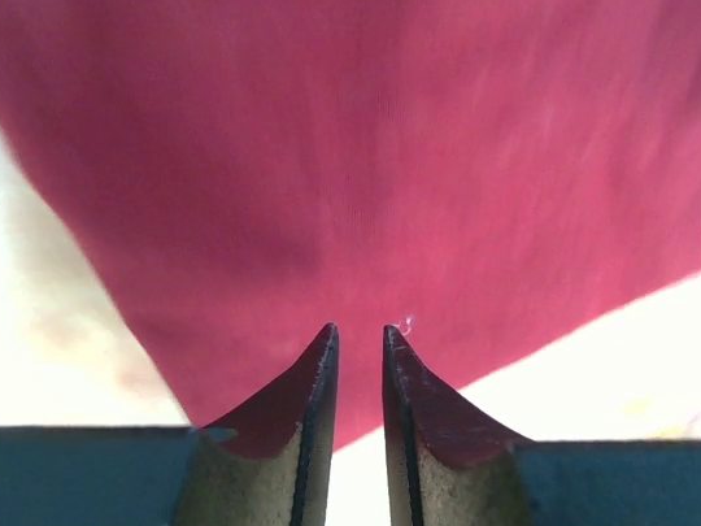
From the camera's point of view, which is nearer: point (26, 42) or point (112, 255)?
point (26, 42)
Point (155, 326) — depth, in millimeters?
163 mm
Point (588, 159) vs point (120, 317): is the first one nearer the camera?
no
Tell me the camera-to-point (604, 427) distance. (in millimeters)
345 mm
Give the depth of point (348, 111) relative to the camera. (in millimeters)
155 mm
